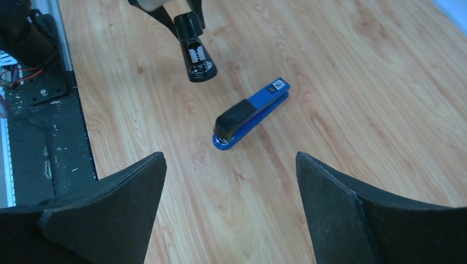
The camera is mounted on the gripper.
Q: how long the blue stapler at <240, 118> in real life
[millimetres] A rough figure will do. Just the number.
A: 150
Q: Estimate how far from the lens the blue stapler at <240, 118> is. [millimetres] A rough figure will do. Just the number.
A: 330
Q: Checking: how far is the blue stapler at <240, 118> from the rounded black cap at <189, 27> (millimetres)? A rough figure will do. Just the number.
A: 136
